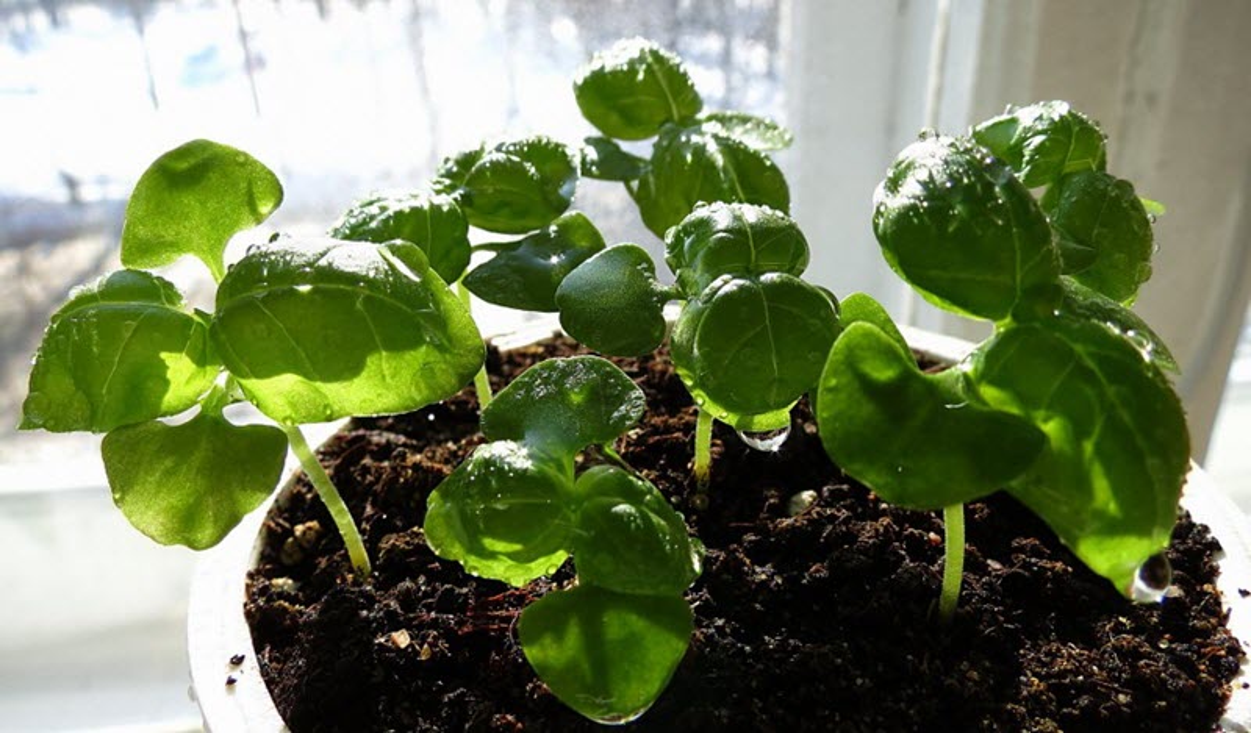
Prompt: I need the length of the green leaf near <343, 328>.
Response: close to 1.0 inches

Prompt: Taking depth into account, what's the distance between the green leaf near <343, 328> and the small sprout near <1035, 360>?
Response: I get 2.5 inches.

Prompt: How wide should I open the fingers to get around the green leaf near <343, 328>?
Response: About 0.7 inches, judging by the image.

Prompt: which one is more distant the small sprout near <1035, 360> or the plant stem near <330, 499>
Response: That's the plant stem.

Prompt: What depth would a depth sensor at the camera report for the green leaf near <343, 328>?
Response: That's 6.3 inches.

